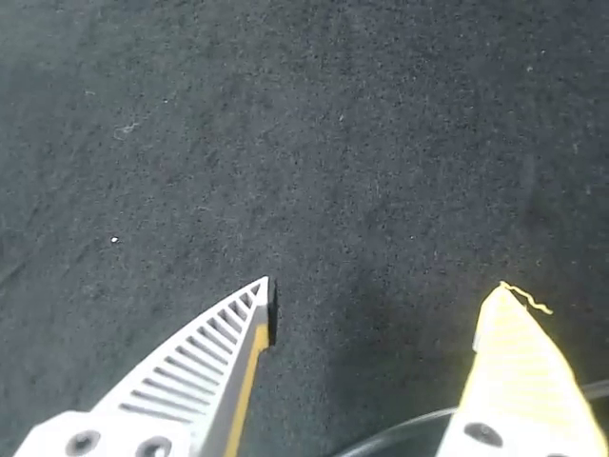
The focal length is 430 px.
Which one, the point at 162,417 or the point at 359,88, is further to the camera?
the point at 359,88

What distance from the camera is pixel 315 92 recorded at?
0.583ft

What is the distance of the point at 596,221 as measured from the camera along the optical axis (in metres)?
0.144

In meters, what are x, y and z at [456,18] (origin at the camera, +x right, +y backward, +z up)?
(0.065, -0.175, 0.082)

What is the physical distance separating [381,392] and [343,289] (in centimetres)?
3.6

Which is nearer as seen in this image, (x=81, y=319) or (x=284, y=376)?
(x=284, y=376)

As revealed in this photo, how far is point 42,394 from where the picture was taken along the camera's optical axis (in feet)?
0.541

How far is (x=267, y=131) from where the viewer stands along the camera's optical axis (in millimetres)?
177

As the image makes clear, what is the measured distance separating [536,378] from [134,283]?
139mm

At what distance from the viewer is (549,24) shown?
0.546ft

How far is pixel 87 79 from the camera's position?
0.665 feet

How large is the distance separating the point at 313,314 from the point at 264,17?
131 mm

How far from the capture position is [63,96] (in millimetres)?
203

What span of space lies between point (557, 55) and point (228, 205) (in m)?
0.137

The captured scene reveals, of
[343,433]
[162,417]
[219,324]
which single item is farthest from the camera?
[343,433]

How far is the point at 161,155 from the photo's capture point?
0.184m

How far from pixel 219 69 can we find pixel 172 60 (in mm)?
24

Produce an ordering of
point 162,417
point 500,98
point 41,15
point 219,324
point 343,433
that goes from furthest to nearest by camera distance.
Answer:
point 41,15 → point 500,98 → point 343,433 → point 219,324 → point 162,417

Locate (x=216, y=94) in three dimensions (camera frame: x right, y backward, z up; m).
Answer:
(-0.034, -0.187, 0.055)

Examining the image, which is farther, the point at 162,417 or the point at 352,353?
the point at 352,353

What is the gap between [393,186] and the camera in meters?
0.161

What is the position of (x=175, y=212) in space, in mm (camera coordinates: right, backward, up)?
(-48, -175, 4)

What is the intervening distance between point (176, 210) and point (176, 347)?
0.088 meters
